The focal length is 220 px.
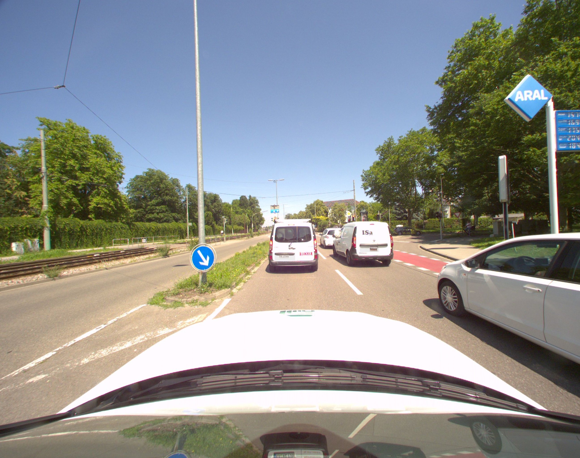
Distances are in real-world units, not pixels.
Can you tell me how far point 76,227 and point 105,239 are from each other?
3611 millimetres

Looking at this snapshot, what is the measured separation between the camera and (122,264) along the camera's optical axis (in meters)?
10.4

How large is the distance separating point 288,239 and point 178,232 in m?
39.1

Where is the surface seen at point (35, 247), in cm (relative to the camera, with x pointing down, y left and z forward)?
(162, 2147, 1805)

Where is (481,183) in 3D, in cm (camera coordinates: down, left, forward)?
(-412, -1762, 2039)

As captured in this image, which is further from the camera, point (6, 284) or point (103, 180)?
point (103, 180)

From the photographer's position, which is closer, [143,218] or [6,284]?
[6,284]

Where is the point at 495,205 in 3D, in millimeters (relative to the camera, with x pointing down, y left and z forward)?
(-2233, -20204, 21781)

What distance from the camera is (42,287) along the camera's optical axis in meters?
6.71

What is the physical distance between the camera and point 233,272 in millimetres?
6715

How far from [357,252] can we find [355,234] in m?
0.69

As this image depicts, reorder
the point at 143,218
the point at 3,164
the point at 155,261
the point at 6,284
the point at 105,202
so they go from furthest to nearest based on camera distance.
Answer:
the point at 143,218
the point at 3,164
the point at 105,202
the point at 155,261
the point at 6,284

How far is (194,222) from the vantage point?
186 ft

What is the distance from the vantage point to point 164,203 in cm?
4710

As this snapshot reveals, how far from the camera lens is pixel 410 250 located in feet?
45.9

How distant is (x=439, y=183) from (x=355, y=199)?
1607 centimetres

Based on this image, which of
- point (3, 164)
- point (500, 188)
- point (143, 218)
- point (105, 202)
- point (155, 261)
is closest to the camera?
point (155, 261)

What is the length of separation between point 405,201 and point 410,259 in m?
32.8

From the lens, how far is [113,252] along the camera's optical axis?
18.8m

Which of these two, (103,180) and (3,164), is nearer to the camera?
(103,180)

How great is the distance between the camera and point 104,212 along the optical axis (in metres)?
29.3

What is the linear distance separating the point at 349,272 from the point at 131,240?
2658cm

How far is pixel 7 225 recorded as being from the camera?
1646cm
